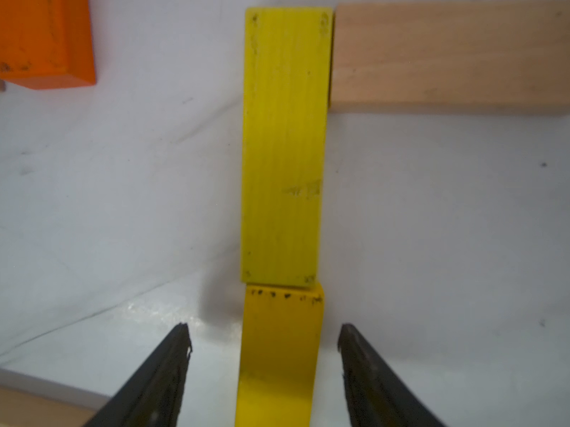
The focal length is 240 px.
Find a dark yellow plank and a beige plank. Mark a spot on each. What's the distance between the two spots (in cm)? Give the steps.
Dark yellow plank: at (280, 355), depth ≈ 9.0 cm
Beige plank: at (464, 54), depth ≈ 7.5 cm
Offset across the image ≈ 11.2 cm
Depth offset = 9.0 − 7.5 = 1.5 cm
Total distance = √(offset across the image² + depth offset²) = √(11.2² + 1.5²) = 11.3 cm
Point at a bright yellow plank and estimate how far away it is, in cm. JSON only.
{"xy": [283, 147], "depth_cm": 8.1}
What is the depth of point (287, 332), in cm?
8.8
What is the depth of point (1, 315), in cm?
11.0
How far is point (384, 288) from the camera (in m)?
0.098
